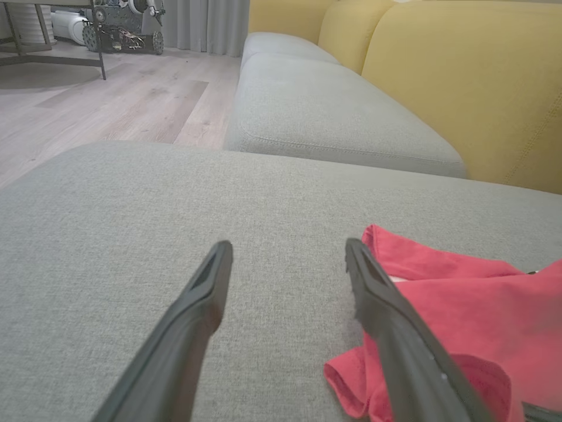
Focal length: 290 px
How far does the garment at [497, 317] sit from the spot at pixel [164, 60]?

Approximately 3109 millimeters

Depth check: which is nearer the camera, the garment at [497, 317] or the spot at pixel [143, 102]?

The garment at [497, 317]

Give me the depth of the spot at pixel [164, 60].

Approximately 2649 millimeters

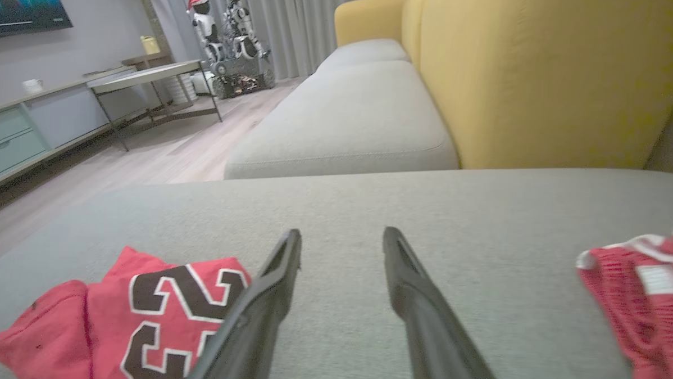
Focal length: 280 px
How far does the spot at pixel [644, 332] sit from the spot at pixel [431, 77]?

Approximately 989 millimeters

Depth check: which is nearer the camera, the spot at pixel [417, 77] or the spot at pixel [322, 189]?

The spot at pixel [322, 189]

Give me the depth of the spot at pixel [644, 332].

Approximately 156 millimeters

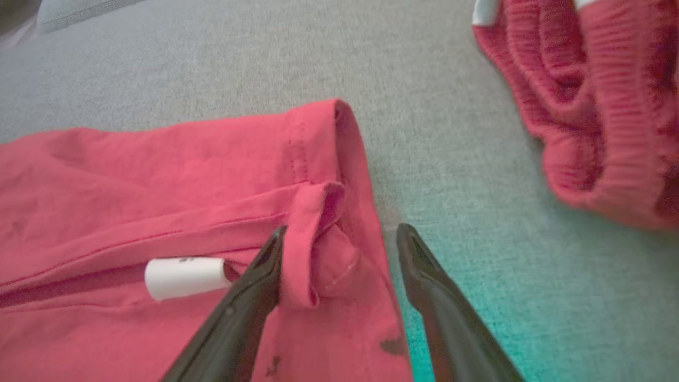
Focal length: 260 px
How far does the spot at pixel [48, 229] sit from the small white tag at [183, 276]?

Approximately 72 millimeters

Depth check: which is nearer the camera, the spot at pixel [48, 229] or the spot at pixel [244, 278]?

The spot at pixel [244, 278]

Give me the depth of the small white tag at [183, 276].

Approximately 88 millimeters

